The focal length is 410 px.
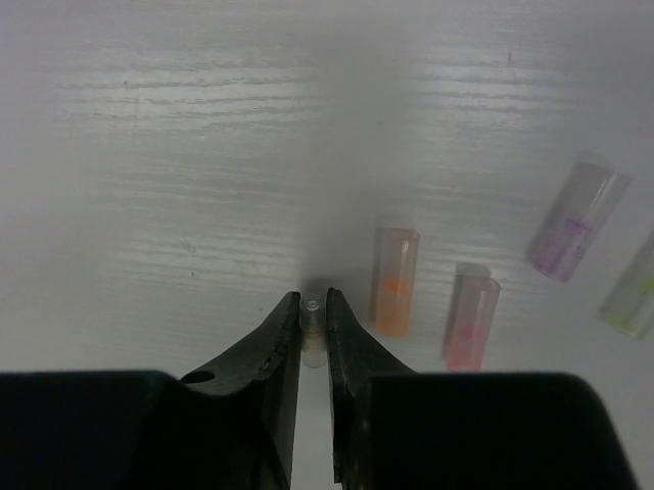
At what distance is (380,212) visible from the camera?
14.3 centimetres

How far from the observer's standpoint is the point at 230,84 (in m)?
0.13

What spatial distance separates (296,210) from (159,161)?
0.05 m

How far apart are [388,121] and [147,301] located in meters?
0.12

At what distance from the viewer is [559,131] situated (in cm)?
12.9

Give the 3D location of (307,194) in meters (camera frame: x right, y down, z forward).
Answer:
(-0.008, -0.019, 0.143)

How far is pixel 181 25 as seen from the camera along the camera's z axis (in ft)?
0.42

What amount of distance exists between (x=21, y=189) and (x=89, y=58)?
0.06 m

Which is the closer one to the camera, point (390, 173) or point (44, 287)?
point (390, 173)

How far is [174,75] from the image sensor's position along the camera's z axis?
133 mm

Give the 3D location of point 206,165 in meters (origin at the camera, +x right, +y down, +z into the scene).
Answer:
(-0.043, -0.029, 0.142)

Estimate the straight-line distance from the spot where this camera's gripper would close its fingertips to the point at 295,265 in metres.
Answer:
0.01

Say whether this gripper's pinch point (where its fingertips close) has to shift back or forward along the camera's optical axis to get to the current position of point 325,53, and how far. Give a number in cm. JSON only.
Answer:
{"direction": "back", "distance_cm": 2.2}

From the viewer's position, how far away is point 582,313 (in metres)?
0.15

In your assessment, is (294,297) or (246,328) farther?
(246,328)

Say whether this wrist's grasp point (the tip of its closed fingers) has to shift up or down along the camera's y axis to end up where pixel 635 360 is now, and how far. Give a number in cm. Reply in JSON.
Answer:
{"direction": "down", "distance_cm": 2.4}

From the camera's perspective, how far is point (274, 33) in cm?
12.6

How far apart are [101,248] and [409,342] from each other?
0.13 metres

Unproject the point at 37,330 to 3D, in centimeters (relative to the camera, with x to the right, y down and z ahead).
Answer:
(-12.5, 3.5, 17.1)

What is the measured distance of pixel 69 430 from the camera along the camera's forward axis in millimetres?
31

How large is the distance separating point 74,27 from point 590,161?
174 mm

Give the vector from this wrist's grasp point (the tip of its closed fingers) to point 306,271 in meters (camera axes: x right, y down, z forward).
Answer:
(-0.003, -0.011, 0.003)

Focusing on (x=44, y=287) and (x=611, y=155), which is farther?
(x=44, y=287)

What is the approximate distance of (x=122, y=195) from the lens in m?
0.15

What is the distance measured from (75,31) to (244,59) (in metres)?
0.06
